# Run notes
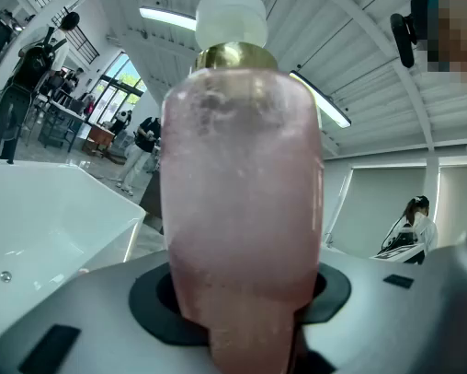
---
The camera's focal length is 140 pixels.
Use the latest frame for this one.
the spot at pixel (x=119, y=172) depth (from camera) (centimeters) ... 292
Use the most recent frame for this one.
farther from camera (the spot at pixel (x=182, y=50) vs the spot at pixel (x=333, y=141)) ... spot at pixel (x=333, y=141)
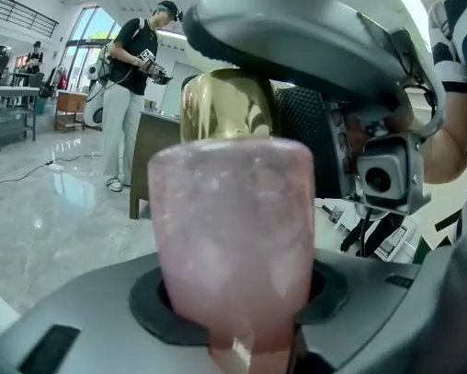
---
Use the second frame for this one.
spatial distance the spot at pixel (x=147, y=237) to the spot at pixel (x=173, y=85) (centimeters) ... 481
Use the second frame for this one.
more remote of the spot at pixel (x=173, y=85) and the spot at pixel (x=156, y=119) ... spot at pixel (x=173, y=85)
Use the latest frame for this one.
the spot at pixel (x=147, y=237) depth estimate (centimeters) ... 83
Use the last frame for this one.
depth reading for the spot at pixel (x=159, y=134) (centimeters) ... 70
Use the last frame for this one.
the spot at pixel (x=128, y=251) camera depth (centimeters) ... 68
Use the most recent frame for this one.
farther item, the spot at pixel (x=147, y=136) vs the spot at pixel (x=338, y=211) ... spot at pixel (x=338, y=211)
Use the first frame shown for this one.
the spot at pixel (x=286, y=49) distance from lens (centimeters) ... 127
